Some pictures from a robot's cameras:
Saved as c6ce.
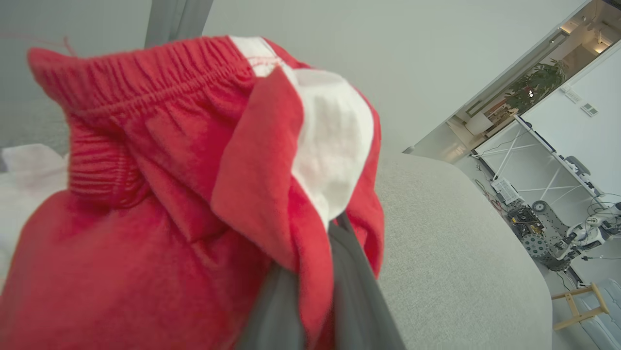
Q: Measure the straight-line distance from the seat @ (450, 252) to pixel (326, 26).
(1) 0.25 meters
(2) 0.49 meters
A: 2
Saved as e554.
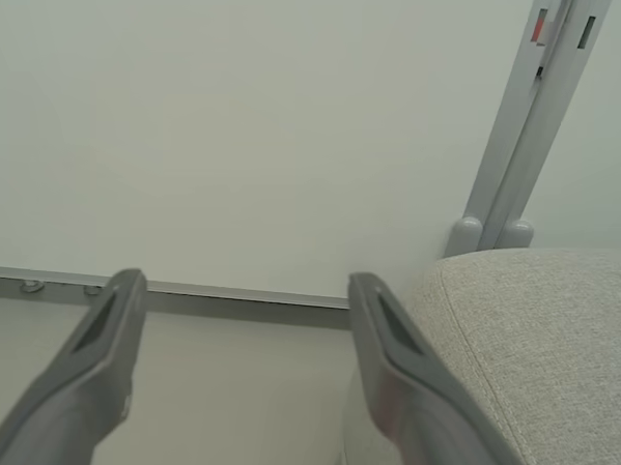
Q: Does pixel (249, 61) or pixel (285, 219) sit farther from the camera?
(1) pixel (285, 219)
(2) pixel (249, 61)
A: 1
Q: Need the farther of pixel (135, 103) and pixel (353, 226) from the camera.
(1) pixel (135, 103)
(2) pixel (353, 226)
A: 2
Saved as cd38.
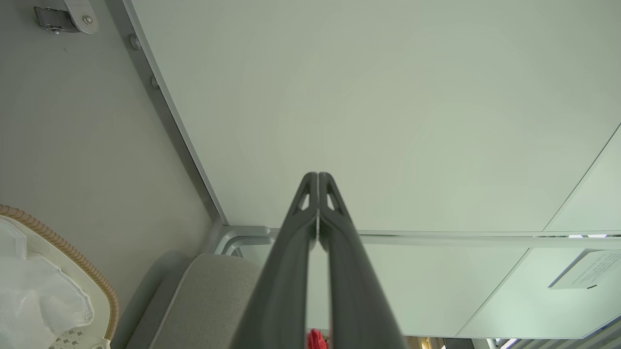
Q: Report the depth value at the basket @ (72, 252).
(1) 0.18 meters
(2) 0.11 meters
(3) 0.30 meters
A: 3
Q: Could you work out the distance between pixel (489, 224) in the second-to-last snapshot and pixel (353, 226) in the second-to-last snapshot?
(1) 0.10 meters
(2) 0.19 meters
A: 2
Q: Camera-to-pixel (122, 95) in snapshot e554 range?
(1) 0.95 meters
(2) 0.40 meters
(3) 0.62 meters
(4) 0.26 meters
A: 3
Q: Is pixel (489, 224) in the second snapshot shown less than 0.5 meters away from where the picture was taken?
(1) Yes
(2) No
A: 2
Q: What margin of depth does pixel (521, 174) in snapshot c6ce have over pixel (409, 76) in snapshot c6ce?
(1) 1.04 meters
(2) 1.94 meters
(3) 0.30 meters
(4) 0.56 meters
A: 2
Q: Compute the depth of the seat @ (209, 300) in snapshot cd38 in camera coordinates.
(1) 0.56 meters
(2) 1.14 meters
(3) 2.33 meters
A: 1
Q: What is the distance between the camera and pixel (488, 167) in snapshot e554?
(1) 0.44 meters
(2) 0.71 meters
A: 2
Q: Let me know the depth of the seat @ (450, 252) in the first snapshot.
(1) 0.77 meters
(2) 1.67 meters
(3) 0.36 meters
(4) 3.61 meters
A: 3
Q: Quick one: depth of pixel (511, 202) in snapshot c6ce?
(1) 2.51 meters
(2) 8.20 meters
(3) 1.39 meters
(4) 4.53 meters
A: 1
